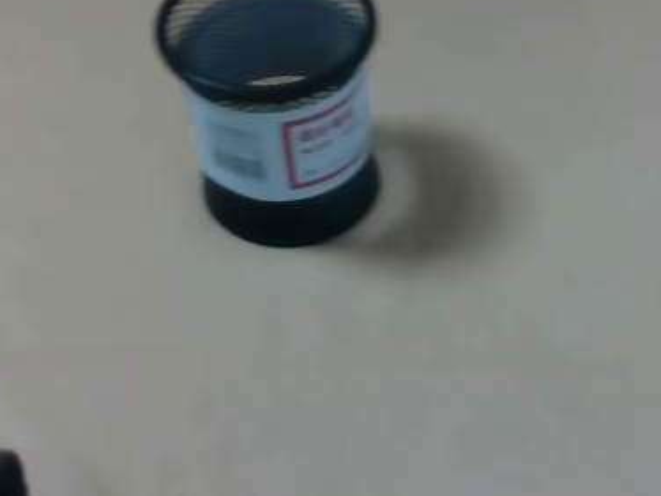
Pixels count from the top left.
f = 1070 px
### is the spot at (64,120) further away than 50 inches from cam
Return JSON.
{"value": false}

### Need to know the nearer one: the spot at (529,313) or the spot at (518,64). Return JSON.
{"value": "spot at (529,313)"}

### How far from the spot at (529,313) is the spot at (64,120) (inches)? Return JSON.
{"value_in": 9.9}

### Work out how far the spot at (16,177) is from the spot at (467,150). I need it in inches. Return JSON.
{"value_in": 8.4}

### Length of the straight line joining the spot at (292,258) and the spot at (250,278) (inches)? Return JSON.
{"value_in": 0.8}

